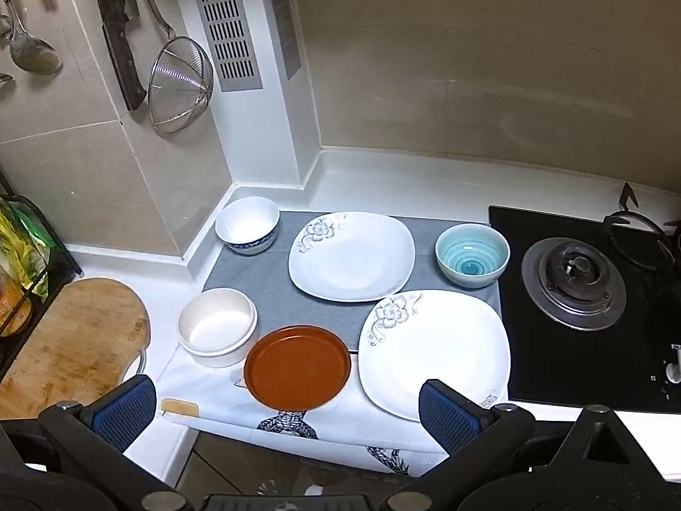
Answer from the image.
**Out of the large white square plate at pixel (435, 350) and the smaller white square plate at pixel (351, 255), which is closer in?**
the large white square plate

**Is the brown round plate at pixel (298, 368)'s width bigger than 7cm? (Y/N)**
Y

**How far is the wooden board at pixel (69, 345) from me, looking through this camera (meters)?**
0.683m

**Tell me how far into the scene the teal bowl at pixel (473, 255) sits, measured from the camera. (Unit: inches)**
26.0in

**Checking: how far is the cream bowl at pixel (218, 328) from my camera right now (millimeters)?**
641mm

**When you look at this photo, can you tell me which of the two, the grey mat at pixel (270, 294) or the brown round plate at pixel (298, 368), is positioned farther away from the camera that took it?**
the grey mat

